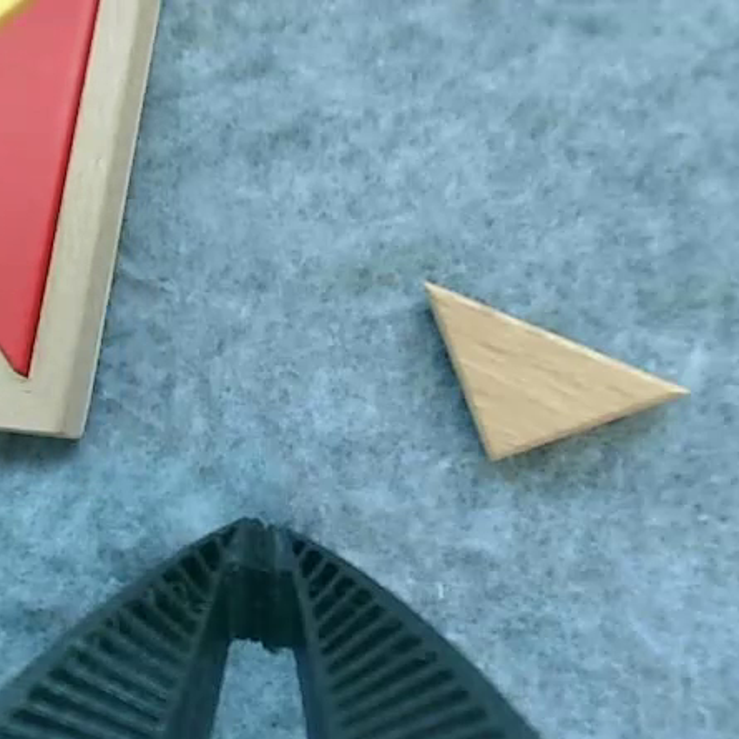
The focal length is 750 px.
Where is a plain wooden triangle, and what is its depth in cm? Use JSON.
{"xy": [542, 374], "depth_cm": 12.7}
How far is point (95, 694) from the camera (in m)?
0.089
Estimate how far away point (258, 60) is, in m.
0.159
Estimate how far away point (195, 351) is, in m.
0.148
